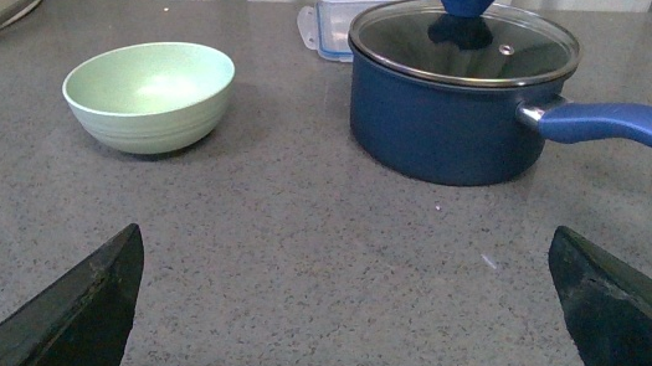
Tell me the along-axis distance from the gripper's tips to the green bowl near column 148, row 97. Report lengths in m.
0.324
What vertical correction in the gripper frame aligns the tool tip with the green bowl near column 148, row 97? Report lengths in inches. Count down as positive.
5.1
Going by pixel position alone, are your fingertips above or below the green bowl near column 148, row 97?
below
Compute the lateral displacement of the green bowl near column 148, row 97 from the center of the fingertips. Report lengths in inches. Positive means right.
-5.6
